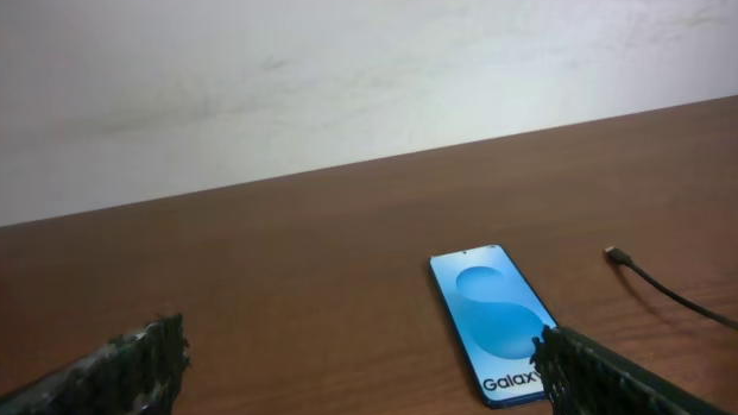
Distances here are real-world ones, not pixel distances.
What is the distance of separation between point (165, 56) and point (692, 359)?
64.7 centimetres

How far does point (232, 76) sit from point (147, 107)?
0.433 ft

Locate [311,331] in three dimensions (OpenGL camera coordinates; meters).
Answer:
(-0.049, -0.106, -0.330)

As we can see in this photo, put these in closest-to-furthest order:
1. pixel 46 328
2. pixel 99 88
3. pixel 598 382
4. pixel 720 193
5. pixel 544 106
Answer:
pixel 598 382 → pixel 46 328 → pixel 720 193 → pixel 99 88 → pixel 544 106

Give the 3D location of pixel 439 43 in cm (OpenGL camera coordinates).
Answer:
(10.2, 23.9, -56.1)

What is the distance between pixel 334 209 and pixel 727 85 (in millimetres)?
706

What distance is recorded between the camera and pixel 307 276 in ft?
1.297

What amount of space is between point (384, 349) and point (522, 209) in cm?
24.4

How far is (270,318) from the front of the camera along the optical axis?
1.147 ft

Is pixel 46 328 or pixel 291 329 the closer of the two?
pixel 291 329

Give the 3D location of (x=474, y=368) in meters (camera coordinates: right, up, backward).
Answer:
(0.075, -0.113, -0.271)

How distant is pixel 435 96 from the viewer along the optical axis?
0.598m

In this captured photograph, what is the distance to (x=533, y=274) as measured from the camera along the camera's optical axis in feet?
1.156

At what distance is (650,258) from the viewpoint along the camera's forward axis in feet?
1.141

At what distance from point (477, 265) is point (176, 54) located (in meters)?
0.482

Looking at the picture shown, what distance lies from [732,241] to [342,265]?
1.208ft

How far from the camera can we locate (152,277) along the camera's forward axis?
0.432 metres

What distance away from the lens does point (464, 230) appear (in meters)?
0.427

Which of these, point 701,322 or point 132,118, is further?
point 132,118

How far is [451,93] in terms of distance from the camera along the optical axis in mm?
598

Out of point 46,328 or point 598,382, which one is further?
point 46,328

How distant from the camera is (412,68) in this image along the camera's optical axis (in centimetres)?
57.3

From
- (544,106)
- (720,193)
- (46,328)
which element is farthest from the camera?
(544,106)
